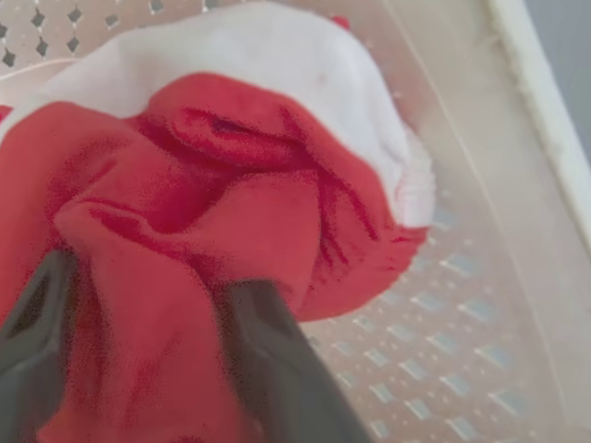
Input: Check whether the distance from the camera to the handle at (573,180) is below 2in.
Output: no
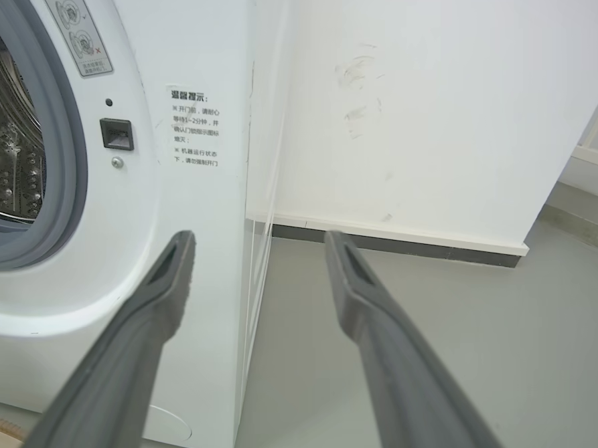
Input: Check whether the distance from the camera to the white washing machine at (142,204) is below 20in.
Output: yes
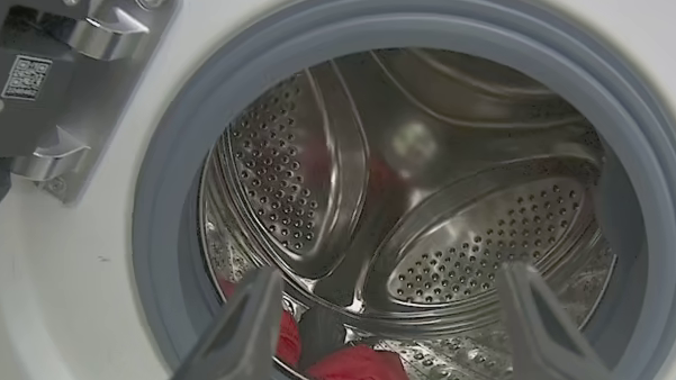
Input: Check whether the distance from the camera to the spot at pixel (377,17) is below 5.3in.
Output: no
